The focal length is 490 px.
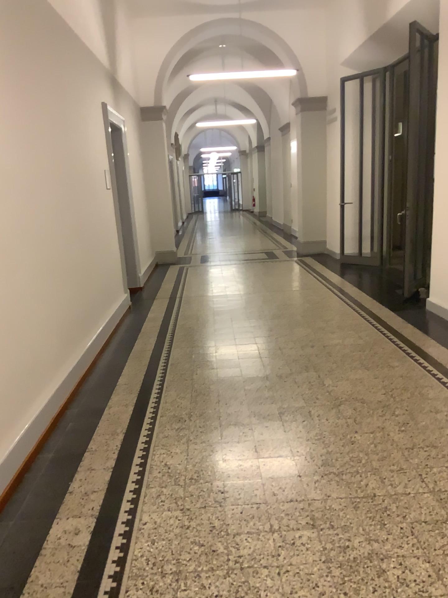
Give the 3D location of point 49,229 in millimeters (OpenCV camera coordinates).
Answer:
(-1233, -449, 3496)

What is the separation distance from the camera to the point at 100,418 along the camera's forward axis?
3.33 meters

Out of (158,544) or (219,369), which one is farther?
(219,369)

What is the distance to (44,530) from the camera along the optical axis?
224cm

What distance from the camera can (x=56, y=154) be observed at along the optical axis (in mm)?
3814

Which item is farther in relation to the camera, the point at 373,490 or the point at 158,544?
the point at 373,490

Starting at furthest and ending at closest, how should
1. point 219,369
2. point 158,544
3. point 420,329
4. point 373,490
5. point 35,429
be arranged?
point 420,329, point 219,369, point 35,429, point 373,490, point 158,544

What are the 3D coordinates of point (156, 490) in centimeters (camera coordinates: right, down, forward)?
(-34, 101, 251)

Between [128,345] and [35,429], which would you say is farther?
[128,345]

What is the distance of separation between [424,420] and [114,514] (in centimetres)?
191

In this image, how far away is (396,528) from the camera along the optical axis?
2150 millimetres

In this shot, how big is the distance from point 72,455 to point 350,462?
1577 mm

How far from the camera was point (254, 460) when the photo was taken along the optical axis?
2736 millimetres

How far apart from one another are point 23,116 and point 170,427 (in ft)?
7.18

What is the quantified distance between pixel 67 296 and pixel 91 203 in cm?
134

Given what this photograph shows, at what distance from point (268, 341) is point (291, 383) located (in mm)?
1006

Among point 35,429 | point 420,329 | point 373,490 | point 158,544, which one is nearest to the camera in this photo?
point 158,544

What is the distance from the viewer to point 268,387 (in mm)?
3686

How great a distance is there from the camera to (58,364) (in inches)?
140

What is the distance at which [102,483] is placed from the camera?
259 centimetres

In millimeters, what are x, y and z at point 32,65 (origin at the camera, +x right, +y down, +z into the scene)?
(-1324, -1577, 3432)

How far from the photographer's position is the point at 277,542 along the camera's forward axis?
2.11 meters

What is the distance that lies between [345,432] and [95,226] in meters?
3.21
